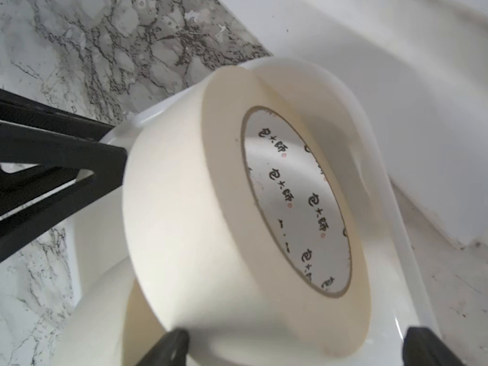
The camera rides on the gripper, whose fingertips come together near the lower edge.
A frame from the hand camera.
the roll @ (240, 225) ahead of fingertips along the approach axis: 0.005 metres
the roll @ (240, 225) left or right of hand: left
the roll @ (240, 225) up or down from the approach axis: up
